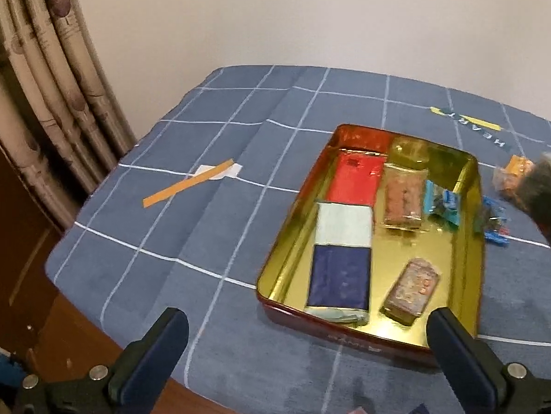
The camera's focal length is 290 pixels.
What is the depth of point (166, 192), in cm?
35.3
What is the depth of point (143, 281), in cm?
27.3
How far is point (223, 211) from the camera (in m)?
0.32
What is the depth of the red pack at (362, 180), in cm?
33.5
